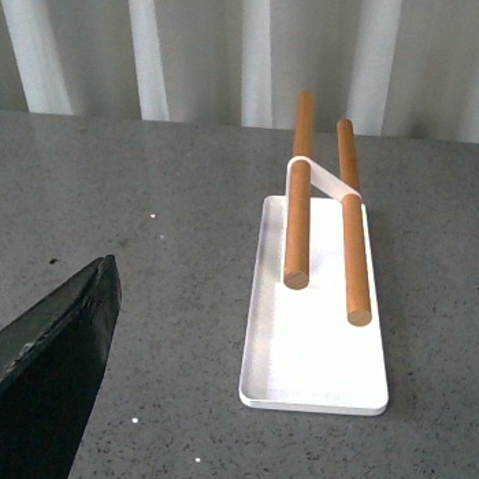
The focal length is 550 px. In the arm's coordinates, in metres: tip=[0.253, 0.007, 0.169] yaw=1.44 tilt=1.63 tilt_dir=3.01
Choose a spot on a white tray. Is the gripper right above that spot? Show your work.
White tray: at (308, 361)
Spot straight below the gripper: below the picture
Gap right in the picture ≈ 0.017 m
Gap up in the picture ≈ 0.226 m
Picture right, in the arm's axes = (cos(yaw), sin(yaw)) = (cos(1.44), sin(1.44)) = (0.130, 0.991)
Picture up, in the arm's axes = (-sin(yaw), cos(yaw)) = (-0.991, 0.130)
Move = gap right × picture right + gap up × picture up = 0.017 × (0.130, 0.991) + 0.226 × (-0.991, 0.130) = (-0.222, 0.046) m
Goal = tip + move = (0.253, 0.007) + (-0.222, 0.046) = (0.031, 0.053) m
Distance to move = √((-0.222)² + 0.046²) = 0.227 m
Lined up (within 0.02 m)? 0.227 ≥ 0.02, so no
